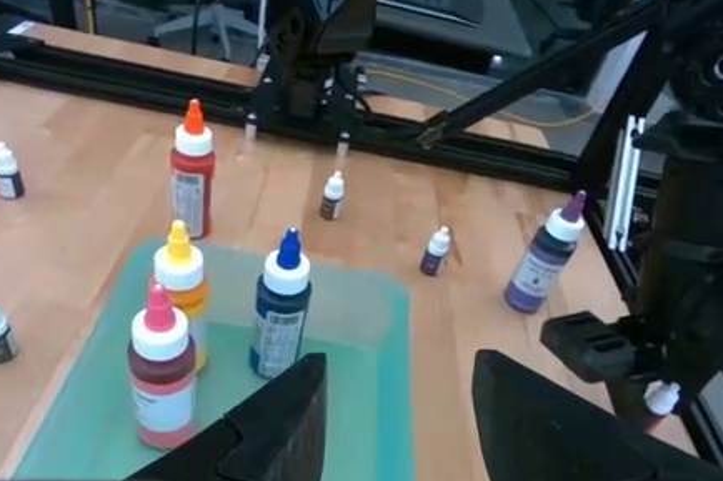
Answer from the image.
Query: Scanning the photo from its right edge to its left, does the centre come after or before the purple bottle @ (552, 247)?
Options: before | after
Result: after
Query: If this photo were flipped upside down, would the blue-capped bottle @ (285, 288) appear above the red-capped food coloring bottle @ (192, 147)?
Options: yes | no
Result: yes
Query: Quick one: tapping the red-capped food coloring bottle @ (192, 147) to move it nearer the purple bottle @ (552, 247). left or right side, as seen in the image?
Options: right | left
Result: left
Query: Once the picture is rotated 180 degrees, which would have the larger top-origin y pixel value, the red-capped food coloring bottle @ (192, 147) or the purple bottle @ (552, 247)?
Options: the red-capped food coloring bottle | the purple bottle
Result: the red-capped food coloring bottle
